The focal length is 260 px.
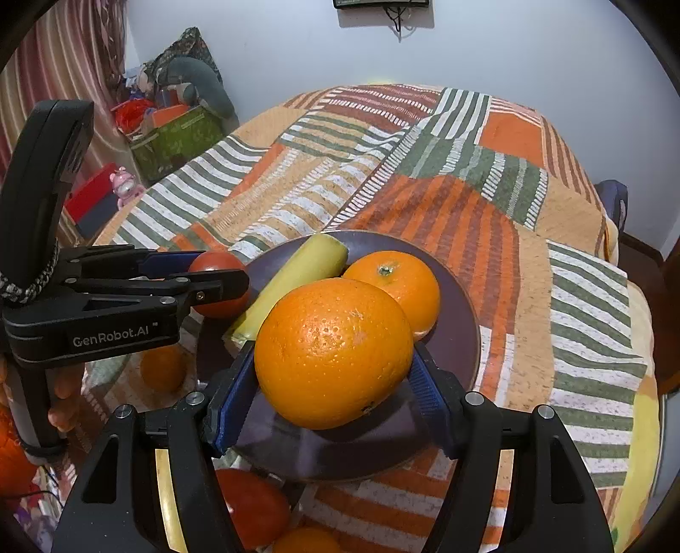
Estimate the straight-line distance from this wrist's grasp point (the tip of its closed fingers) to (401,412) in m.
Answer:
0.052

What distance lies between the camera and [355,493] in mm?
106

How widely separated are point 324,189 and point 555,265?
24.5 centimetres

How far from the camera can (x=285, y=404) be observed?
0.288 feet

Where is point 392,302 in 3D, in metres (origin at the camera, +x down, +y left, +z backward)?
(0.008, -0.024, -0.104)

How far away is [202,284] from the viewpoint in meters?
0.127

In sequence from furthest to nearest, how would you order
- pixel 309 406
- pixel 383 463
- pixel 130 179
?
pixel 130 179
pixel 383 463
pixel 309 406

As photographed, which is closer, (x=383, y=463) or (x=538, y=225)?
(x=383, y=463)

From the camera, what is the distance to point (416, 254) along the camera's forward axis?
19.8 centimetres

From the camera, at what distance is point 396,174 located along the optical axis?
295mm

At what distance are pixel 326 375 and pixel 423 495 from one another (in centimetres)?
9.9

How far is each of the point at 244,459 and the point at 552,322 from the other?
0.781ft

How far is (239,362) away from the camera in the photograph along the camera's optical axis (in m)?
0.095

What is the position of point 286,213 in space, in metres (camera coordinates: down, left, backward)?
(-0.067, 0.045, -0.248)

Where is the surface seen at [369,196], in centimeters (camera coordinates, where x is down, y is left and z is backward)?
(-9.4, -4.1, -27.6)

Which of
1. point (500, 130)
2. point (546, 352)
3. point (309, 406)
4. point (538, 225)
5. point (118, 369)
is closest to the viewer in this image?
point (309, 406)

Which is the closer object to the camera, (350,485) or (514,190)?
(350,485)

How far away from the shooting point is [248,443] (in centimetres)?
12.6

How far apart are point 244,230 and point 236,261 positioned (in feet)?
0.402

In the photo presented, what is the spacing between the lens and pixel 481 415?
0.063 m

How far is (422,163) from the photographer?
0.300m

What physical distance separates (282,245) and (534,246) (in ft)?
0.790

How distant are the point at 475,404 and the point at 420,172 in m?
0.289

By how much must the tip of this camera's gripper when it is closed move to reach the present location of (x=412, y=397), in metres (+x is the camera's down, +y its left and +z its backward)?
(0.030, -0.045, -0.007)

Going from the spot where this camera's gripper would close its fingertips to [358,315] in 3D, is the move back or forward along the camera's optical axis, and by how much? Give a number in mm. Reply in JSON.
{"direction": "back", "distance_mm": 37}

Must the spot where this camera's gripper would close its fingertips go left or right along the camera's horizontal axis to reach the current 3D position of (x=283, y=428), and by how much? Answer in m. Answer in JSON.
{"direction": "left", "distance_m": 0.030}

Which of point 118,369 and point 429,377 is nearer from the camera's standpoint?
point 429,377
